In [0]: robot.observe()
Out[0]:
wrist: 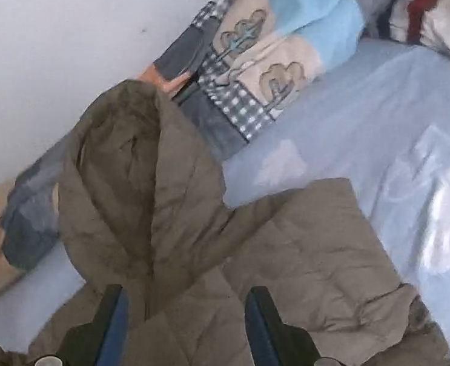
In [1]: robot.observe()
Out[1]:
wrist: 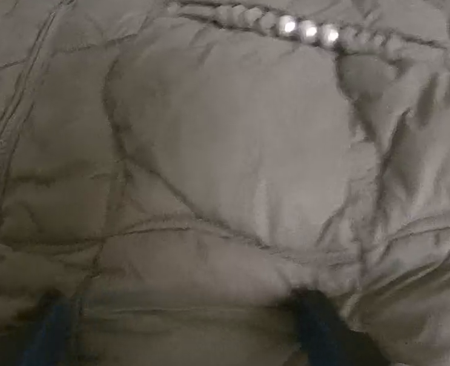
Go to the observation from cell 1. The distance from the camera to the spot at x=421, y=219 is 10 centimetres.
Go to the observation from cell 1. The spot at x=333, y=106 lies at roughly 12 centimetres from the camera.
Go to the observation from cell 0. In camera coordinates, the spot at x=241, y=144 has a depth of 63 centimetres.
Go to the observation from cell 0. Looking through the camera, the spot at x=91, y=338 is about 8 centimetres away.
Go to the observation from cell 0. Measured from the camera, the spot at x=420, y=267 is 31 centimetres away.
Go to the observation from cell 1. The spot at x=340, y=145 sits 12 centimetres from the camera.
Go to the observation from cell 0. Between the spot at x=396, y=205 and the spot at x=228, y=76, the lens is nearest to the spot at x=396, y=205.
